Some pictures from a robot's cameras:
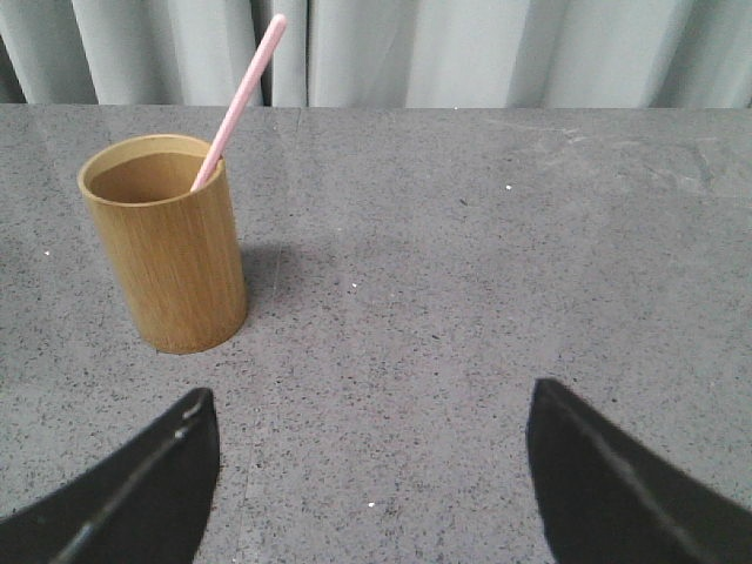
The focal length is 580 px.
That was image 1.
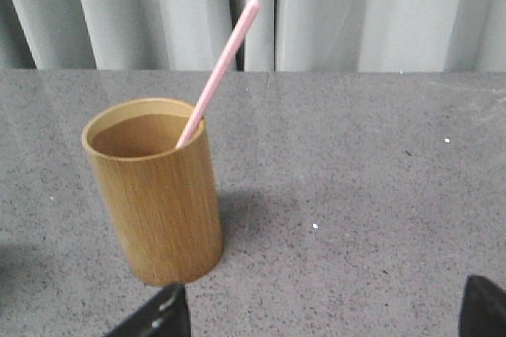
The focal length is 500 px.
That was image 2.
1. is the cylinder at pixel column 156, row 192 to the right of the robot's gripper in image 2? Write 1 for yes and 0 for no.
0
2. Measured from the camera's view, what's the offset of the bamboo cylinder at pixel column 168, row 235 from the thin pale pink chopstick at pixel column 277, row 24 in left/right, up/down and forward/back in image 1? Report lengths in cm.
left: 6.6, down: 11.2 and forward: 2.0
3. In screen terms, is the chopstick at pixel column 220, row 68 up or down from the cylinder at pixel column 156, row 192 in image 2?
up
